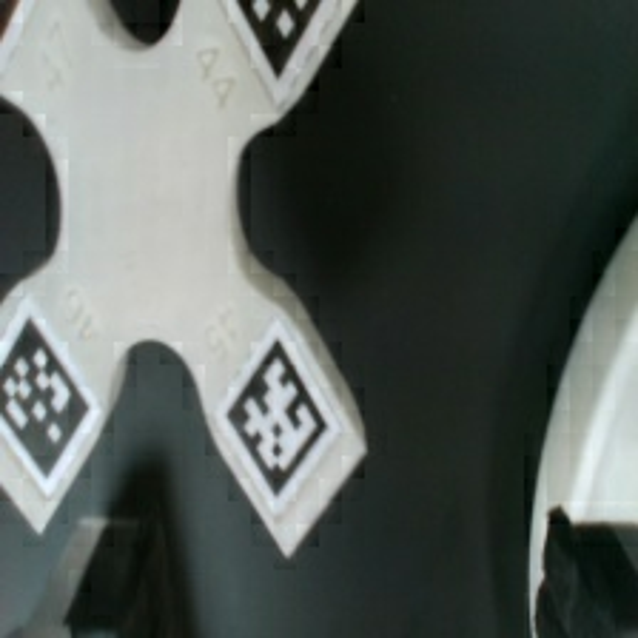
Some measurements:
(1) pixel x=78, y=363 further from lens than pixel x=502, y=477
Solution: no
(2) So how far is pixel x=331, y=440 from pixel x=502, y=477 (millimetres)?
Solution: about 82 mm
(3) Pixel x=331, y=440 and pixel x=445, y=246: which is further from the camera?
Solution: pixel x=445, y=246
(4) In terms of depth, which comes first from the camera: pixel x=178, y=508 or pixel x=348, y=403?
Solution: pixel x=348, y=403
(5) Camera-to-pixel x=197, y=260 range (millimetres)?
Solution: about 115 mm
